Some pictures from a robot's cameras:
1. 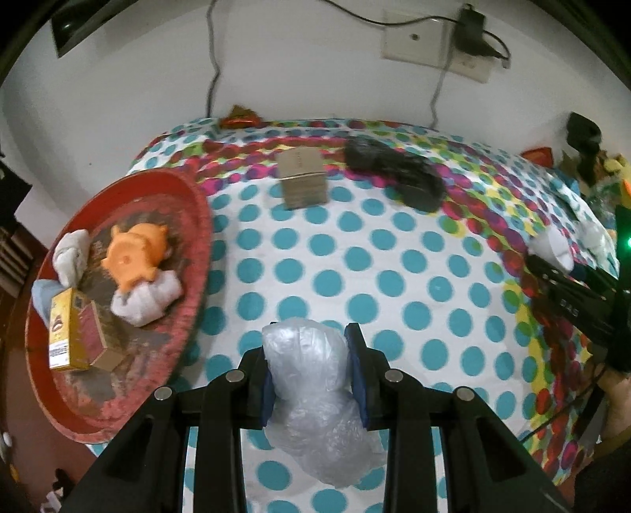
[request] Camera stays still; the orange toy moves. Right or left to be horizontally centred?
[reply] right
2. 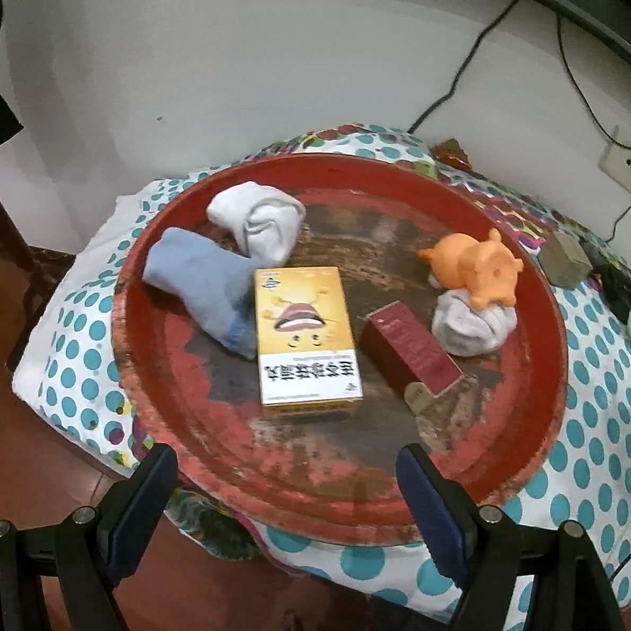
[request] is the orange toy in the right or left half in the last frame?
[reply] right
